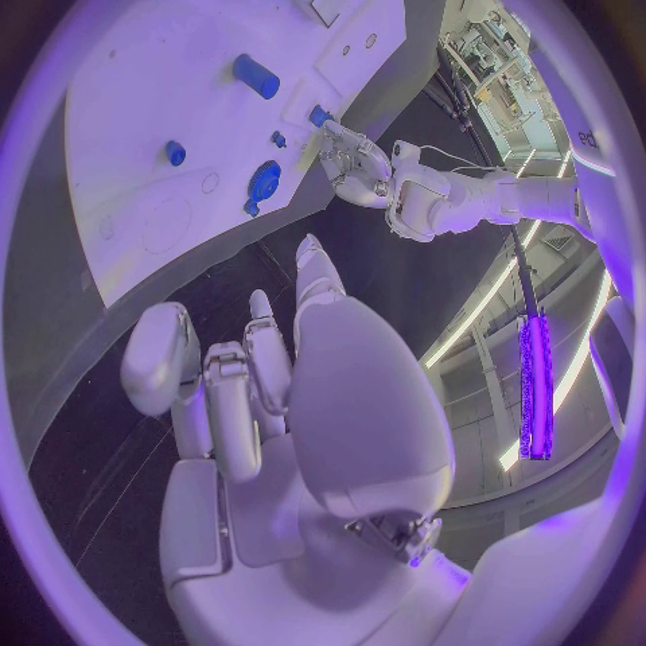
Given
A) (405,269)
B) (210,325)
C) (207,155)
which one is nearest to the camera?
(207,155)

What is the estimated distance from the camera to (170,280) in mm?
220

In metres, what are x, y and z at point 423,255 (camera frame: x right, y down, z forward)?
(0.565, -0.283, 0.839)

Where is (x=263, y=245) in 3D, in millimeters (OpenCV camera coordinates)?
(-305, -349, 979)

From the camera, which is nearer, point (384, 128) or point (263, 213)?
point (263, 213)

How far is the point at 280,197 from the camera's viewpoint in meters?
0.349

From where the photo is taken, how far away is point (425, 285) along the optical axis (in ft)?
2.968

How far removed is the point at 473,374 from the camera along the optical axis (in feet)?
6.351

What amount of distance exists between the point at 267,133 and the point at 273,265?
2.769 feet

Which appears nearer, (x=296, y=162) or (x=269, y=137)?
(x=269, y=137)

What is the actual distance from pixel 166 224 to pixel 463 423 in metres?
3.110

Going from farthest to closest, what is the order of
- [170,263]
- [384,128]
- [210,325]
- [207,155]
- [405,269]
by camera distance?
[405,269], [210,325], [384,128], [170,263], [207,155]

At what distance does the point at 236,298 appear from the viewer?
823 mm

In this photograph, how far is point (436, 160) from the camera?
513 millimetres

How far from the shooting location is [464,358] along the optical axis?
2.054m

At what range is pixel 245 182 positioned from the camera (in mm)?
220

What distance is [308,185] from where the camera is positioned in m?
0.427

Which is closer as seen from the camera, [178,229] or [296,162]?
[178,229]

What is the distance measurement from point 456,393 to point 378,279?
242.7 centimetres

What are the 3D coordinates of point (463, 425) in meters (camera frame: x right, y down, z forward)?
(2.062, 1.170, 1.889)

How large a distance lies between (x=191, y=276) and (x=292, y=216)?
0.349 meters

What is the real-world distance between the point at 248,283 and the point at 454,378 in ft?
9.675

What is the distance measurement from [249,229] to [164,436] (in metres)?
0.703
